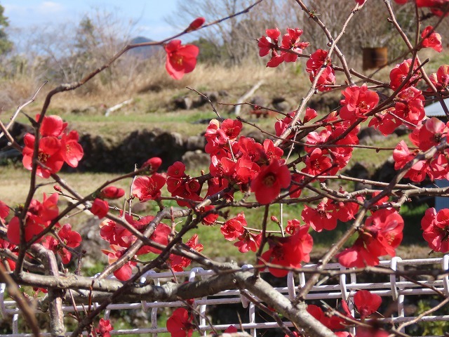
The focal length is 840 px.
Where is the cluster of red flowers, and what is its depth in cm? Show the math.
Location: (245, 161)
Endpoints: (206, 130), (282, 188)
Size in pixels = √((282 - 206)² + (188 - 130)²) = 96 px
Physical size ≈ 10.0 cm
Depth = focal length × physical size / size in pixels = 840 × 10.0 / 96 = 87.5 cm
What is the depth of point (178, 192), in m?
0.91
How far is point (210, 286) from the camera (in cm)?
83.7
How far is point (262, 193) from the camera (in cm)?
80.3
